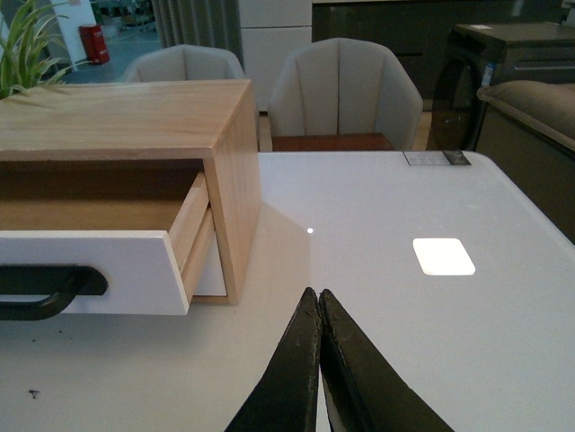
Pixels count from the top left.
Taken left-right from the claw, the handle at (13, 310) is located 19.1 cm left.
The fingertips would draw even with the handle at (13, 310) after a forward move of 9.8 cm.
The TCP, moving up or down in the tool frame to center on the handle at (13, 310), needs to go 10.1 cm down.
